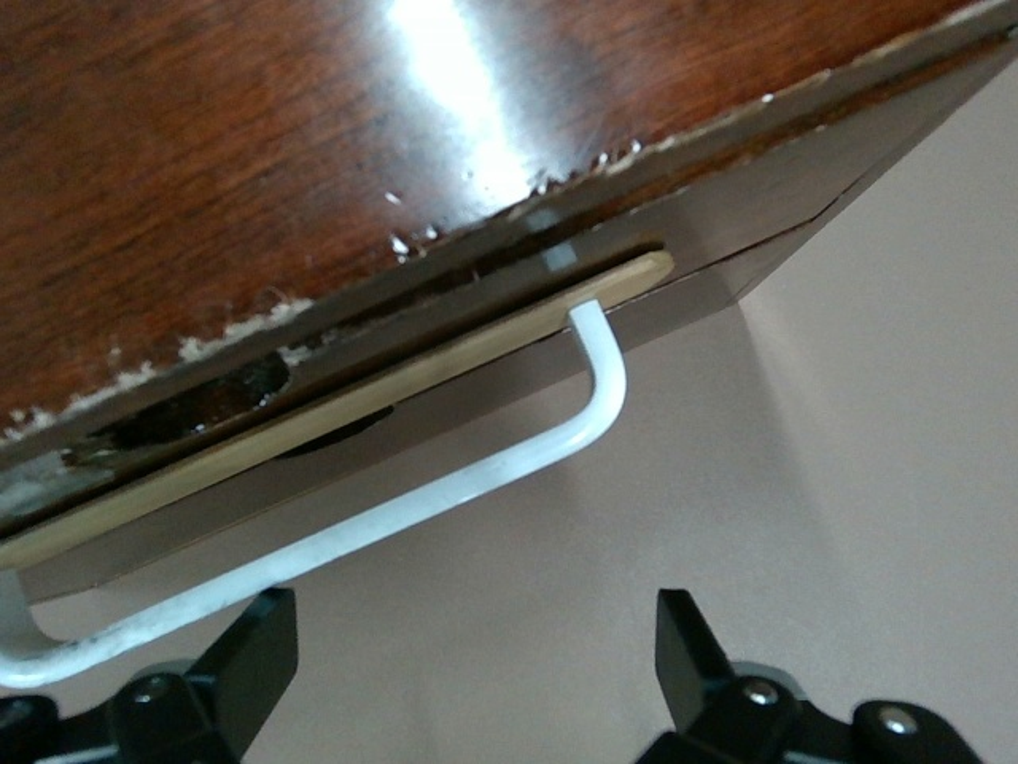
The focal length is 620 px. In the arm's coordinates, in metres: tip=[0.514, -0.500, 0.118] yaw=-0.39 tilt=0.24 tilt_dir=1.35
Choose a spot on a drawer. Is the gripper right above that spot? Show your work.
Drawer: pixel (400, 374)
Going straight down, the gripper lands at: (505, 560)
Offset right in the image ≈ -0.012 m
Offset up in the image ≈ 0.061 m
Image right, in the arm's axes = (cos(yaw), sin(yaw)) = (cos(-0.39), sin(-0.39)) = (0.925, -0.380)
Image up, in the arm's axes = (-sin(yaw), cos(yaw)) = (0.380, 0.925)
Move = offset right · image right + offset up · image up = -0.012 · (0.925, -0.380) + 0.061 · (0.380, 0.925) = (0.012, 0.061) m
New position = tip + move = (0.514, -0.500) + (0.012, 0.061) = (0.526, -0.439) m
Length of the move = √(0.012² + 0.061²) = 0.062 m
Lined up (within 0.02 m)? 0.062 ≥ 0.02, so no
